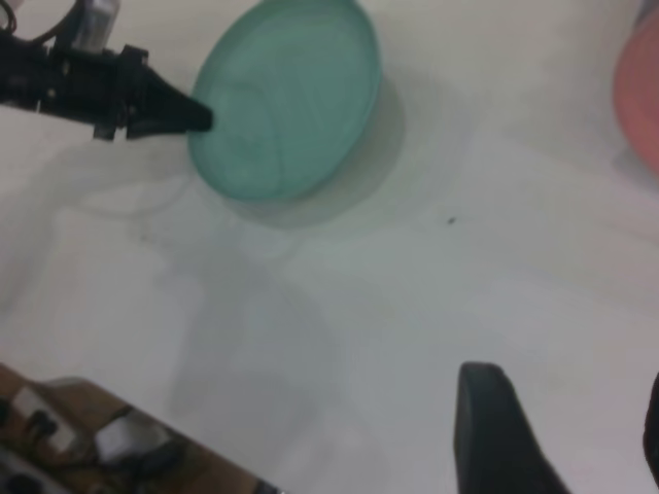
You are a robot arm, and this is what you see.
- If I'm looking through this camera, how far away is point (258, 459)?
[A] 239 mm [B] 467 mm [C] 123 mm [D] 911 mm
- [B]
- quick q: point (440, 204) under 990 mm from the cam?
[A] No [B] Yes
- [B]
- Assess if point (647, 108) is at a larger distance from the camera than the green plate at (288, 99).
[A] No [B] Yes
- [A]
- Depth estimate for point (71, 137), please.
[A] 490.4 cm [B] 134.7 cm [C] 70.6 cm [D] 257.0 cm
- [C]
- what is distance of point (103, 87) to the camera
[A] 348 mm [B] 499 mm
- [B]
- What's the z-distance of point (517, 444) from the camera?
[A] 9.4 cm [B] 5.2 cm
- [A]
